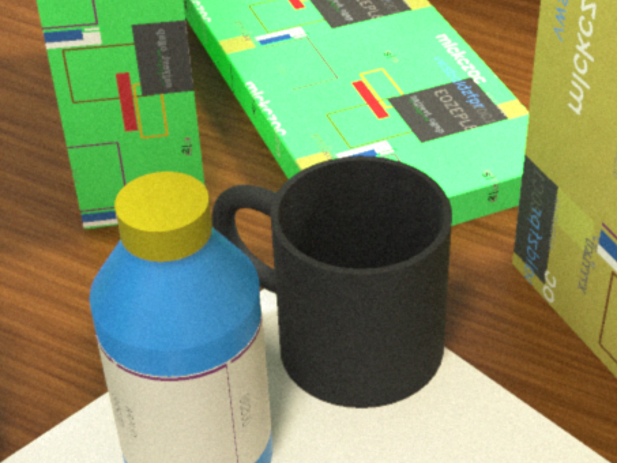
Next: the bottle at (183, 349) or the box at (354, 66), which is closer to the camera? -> The bottle
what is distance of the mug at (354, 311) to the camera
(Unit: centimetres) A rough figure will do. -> 47 centimetres
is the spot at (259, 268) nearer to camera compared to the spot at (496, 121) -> Yep
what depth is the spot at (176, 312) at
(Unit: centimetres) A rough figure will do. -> 41 centimetres
